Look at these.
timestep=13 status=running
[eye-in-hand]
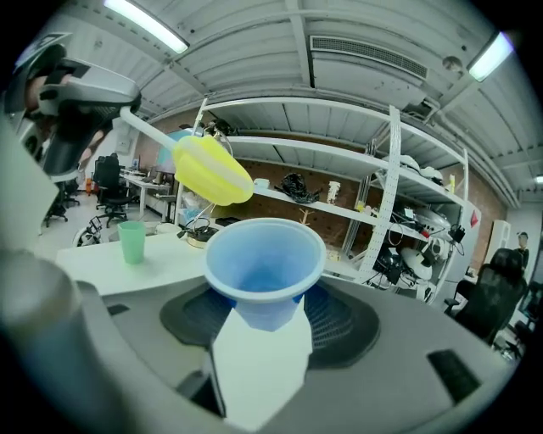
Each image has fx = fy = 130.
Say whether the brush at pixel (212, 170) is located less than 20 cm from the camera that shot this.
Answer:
yes
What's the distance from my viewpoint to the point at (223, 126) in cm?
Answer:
The distance from the camera to the point at (223, 126) is 125.6 cm.
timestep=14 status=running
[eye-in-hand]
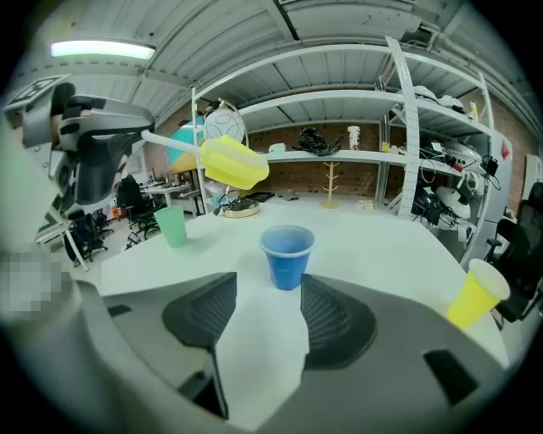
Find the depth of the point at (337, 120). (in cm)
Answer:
Along the camera's viewing axis, the point at (337, 120) is 112.6 cm out.
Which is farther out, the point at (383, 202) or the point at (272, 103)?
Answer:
Comparing how far the point at (383, 202) and the point at (272, 103) are from the camera, the farther is the point at (383, 202).
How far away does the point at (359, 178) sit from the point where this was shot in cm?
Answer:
Relative to the camera, the point at (359, 178) sits at a depth of 130.5 cm.
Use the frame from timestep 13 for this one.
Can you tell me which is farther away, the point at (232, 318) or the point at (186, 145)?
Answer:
From the camera's viewpoint, the farther of the point at (232, 318) and the point at (186, 145) is the point at (232, 318).
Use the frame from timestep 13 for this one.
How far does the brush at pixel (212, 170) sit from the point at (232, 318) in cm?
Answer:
The actual distance between the point at (232, 318) and the brush at pixel (212, 170) is close to 25.7 cm.
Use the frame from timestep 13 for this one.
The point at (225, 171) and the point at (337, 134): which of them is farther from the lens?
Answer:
Of the point at (225, 171) and the point at (337, 134), the one with the larger depth is the point at (337, 134).
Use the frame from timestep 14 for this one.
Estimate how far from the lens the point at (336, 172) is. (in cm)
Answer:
The z-distance from the camera to the point at (336, 172) is 140.1 cm.
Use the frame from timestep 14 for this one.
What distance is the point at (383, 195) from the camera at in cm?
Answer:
The picture puts the point at (383, 195) at a depth of 115.8 cm.
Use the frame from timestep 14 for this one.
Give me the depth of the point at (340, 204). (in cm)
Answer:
The distance between the camera and the point at (340, 204) comes out to 106.1 cm.
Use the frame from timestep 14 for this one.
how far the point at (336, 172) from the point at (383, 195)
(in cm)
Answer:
A straight line from the point at (336, 172) to the point at (383, 195) would be 61.5 cm long.
